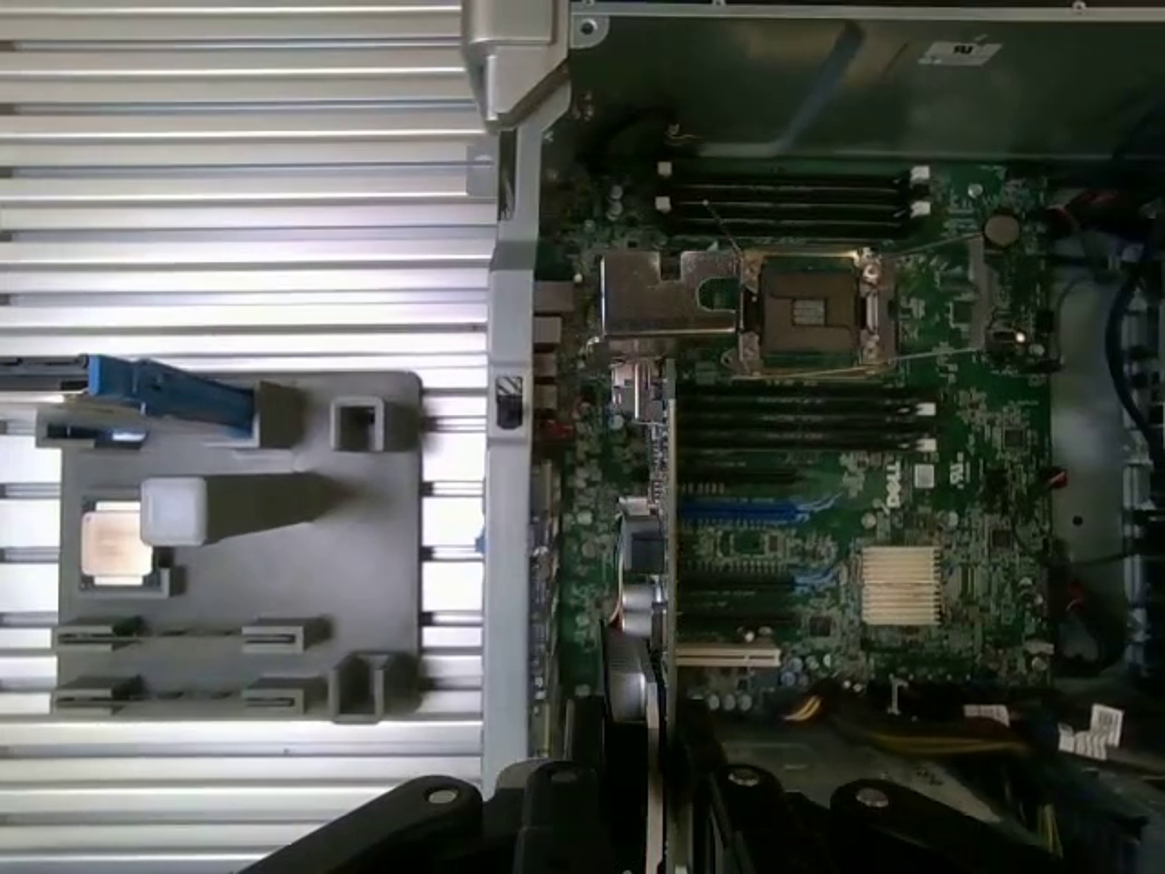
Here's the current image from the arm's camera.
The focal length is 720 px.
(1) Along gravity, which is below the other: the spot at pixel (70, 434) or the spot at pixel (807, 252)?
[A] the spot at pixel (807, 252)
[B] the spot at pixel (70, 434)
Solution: [A] the spot at pixel (807, 252)
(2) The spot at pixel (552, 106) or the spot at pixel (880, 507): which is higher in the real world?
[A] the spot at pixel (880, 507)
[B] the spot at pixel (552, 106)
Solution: [B] the spot at pixel (552, 106)
